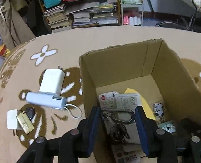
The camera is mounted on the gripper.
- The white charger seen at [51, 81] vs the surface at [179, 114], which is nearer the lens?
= surface at [179, 114]
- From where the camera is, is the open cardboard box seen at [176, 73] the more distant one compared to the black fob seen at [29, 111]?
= No.
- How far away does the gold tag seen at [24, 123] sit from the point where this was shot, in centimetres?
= 23.6
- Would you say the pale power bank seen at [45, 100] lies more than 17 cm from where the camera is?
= Yes.
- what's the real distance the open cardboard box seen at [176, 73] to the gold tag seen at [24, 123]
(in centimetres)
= 33.8
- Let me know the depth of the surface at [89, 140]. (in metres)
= 0.075
